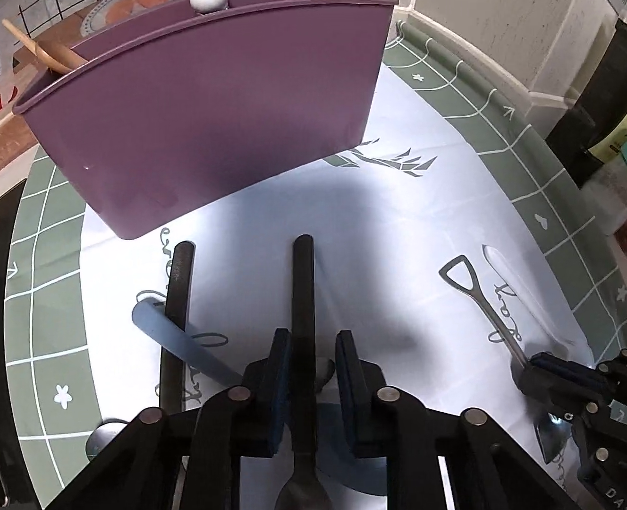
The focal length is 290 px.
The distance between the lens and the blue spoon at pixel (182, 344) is 123mm.
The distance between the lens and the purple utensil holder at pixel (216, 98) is 109mm.
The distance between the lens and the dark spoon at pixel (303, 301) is 139mm.
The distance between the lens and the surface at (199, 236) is 154mm.
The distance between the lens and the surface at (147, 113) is 96mm.
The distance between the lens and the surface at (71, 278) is 134mm.
